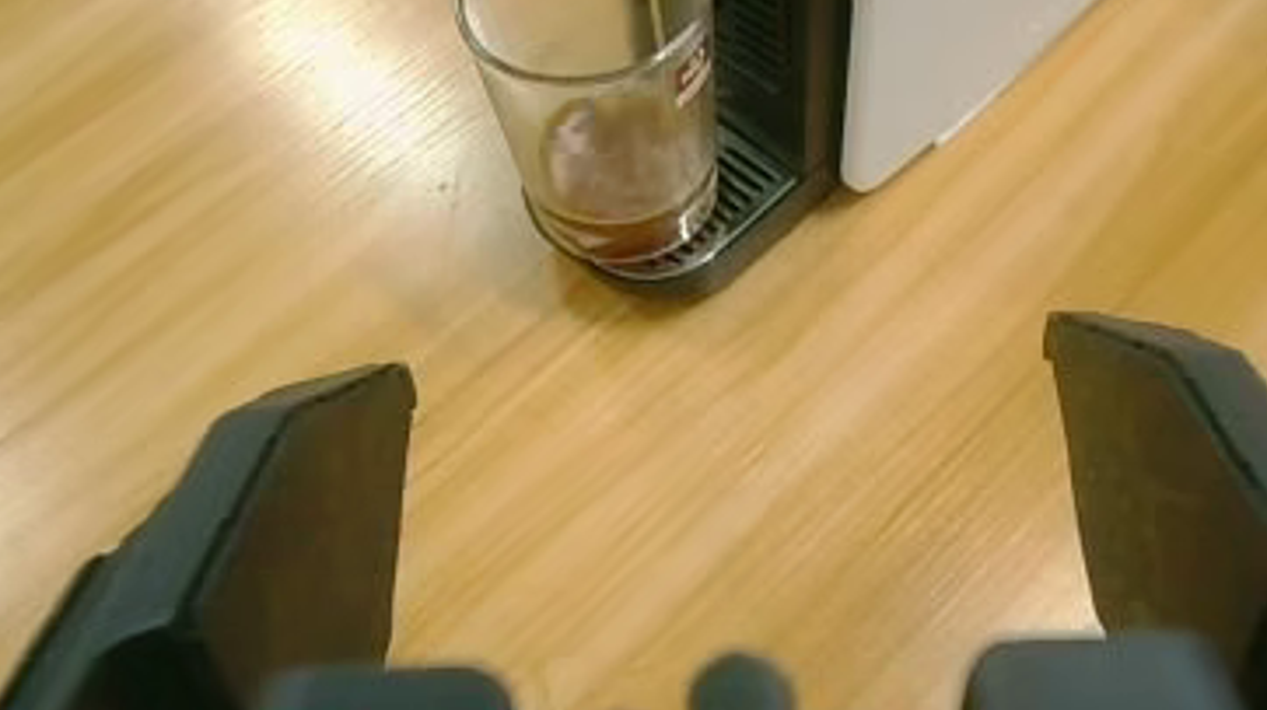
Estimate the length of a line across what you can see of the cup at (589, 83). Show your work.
Actual span ≈ 6.4 cm
Endpoints: (486, 86), (713, 81)
Apparent span = √((713 - 486)² + (86 - 81)²) = 227 px
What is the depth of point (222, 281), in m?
0.384
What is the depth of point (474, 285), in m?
0.379
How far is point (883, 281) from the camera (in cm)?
37.3
